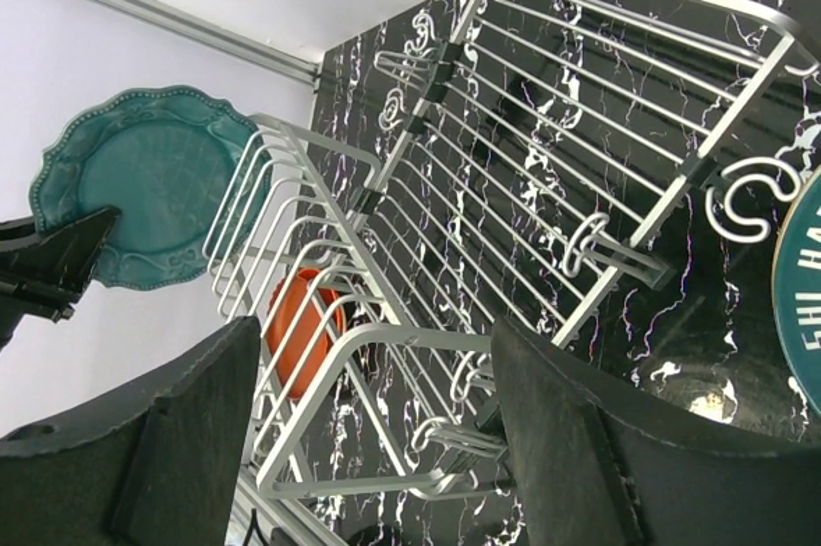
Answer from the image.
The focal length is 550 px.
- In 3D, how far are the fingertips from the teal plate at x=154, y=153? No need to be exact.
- 40 centimetres
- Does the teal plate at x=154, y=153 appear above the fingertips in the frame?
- yes
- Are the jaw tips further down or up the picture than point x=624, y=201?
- down
